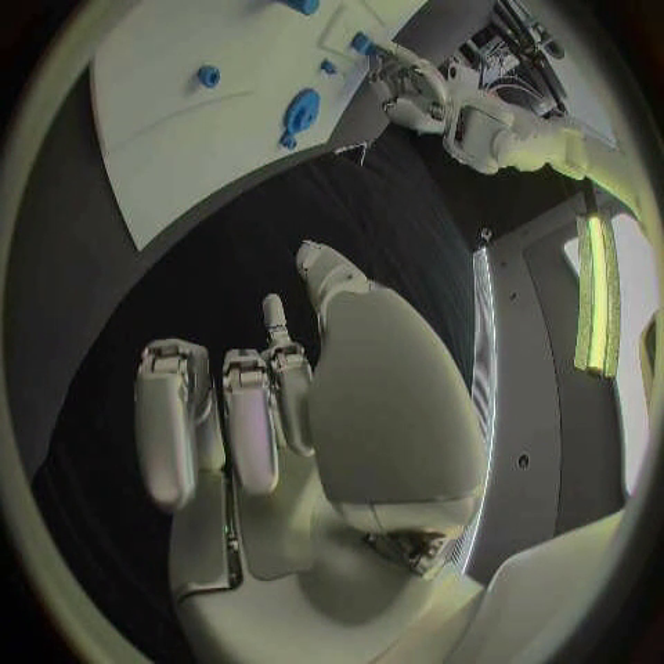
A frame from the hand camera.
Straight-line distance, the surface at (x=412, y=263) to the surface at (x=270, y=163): 117.8 cm.
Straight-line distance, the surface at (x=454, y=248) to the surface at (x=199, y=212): 244.6 cm.
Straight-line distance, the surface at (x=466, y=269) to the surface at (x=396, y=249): 175.9 cm.
